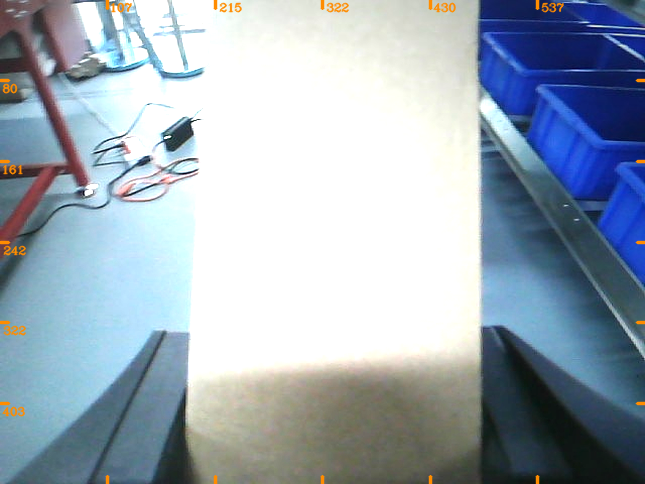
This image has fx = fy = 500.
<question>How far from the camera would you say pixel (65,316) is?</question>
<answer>107.8 centimetres from the camera.</answer>
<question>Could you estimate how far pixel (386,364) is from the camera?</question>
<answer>7.7 centimetres.</answer>
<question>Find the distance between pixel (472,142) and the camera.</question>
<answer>8.2 centimetres or so.</answer>
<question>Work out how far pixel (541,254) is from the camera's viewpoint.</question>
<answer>That's 109.9 centimetres.</answer>
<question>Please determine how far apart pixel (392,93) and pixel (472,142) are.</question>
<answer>Estimated: 1.6 centimetres.</answer>
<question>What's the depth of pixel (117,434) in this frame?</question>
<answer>Estimated at 7.4 centimetres.</answer>
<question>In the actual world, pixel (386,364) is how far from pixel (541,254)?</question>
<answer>Best guess: 112.4 centimetres.</answer>
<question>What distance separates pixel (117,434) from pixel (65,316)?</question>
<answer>Straight line: 114.5 centimetres.</answer>
